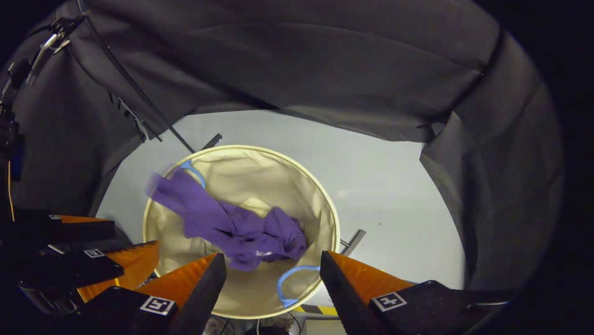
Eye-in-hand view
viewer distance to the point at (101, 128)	0.724 meters
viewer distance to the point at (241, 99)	0.878 meters
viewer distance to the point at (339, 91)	0.739 meters
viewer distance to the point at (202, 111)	0.969 meters
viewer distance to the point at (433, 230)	0.706 meters
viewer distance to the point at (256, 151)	0.393 meters
